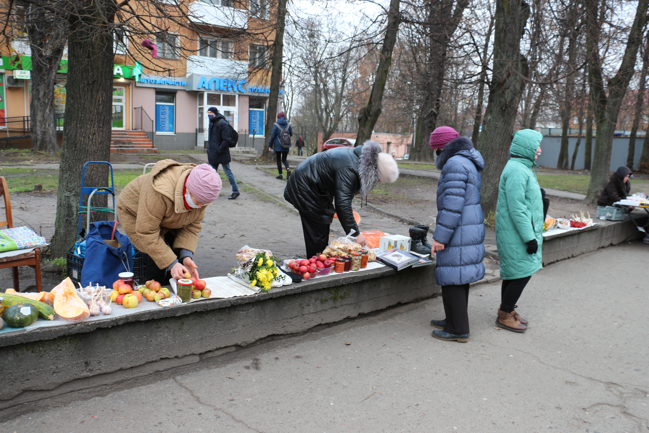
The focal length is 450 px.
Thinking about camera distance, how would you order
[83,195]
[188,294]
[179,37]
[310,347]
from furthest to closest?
[179,37] > [83,195] > [310,347] > [188,294]

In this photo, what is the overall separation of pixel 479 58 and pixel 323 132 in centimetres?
3318

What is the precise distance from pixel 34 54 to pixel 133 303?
5.98 m

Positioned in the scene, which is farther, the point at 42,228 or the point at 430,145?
the point at 42,228

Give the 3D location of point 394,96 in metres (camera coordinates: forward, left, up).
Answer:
(21.55, -3.34, 5.71)

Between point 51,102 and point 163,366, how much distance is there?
1841 cm

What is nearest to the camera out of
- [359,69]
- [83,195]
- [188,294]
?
[188,294]

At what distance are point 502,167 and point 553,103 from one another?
4.20 meters

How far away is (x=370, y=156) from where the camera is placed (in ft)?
14.1

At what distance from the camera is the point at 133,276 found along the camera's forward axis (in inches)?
148

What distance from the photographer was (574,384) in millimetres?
3613

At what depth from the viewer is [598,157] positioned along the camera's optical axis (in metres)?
12.7

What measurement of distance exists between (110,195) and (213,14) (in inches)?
814

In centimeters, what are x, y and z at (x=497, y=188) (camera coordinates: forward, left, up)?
(946, -361, 58)

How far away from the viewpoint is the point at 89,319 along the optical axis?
9.84 feet

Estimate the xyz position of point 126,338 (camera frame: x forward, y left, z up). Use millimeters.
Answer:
(3188, 1388, -853)

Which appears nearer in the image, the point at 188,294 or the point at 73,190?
the point at 188,294

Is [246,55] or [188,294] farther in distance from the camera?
[246,55]

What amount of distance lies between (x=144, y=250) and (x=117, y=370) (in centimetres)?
88

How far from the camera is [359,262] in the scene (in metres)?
4.55

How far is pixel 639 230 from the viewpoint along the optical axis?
945 centimetres

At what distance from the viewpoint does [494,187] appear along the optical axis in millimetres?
9242

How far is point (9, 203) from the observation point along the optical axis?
4410 mm
